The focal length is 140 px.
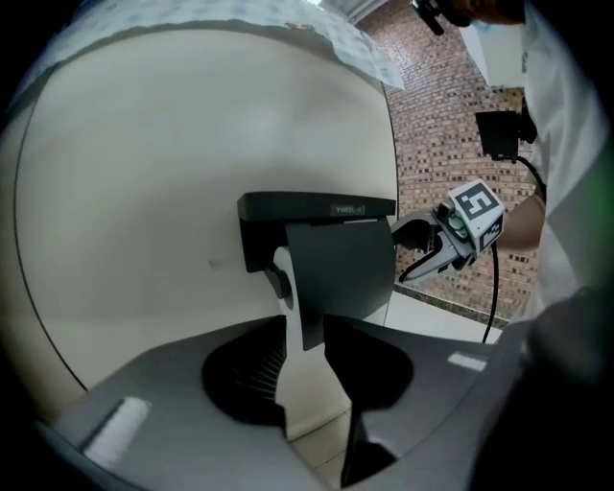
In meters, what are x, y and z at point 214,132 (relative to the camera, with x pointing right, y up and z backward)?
(-0.115, 0.141, -0.138)

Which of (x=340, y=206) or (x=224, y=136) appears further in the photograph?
(x=224, y=136)

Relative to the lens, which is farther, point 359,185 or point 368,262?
point 359,185

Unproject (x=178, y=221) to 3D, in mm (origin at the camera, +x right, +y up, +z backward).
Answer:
(-150, 26, -138)

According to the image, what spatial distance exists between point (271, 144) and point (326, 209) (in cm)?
14.4

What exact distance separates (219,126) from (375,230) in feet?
0.759

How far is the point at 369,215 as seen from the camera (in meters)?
0.140

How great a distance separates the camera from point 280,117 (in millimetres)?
174

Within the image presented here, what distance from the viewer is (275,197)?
0.095 m

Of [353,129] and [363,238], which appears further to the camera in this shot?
[353,129]

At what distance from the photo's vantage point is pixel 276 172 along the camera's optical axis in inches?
7.39

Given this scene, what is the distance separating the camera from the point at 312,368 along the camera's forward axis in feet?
0.949

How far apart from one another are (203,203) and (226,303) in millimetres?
137

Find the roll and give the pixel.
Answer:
(281, 258)

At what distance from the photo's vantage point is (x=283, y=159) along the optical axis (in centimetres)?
18.9

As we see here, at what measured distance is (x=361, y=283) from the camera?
0.430 feet

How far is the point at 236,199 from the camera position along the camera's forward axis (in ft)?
0.553

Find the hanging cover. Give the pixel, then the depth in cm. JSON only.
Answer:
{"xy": [341, 273], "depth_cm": 11.9}

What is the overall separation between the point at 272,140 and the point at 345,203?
0.486ft
